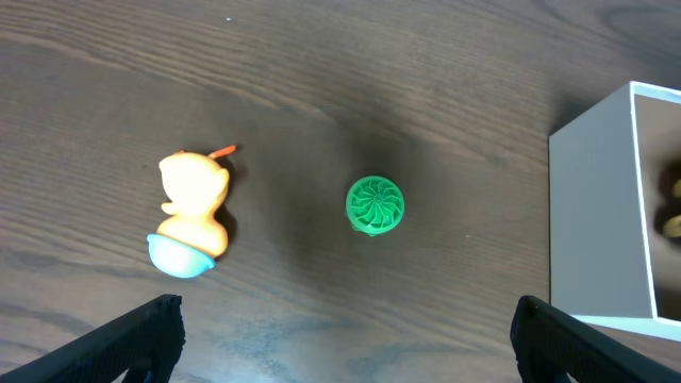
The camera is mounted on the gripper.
- I'm about to grab the green round toy at [375, 201]. How wide is it?
- 51mm
- Depth reading at the yellow toy at [187, 243]?
- 262mm
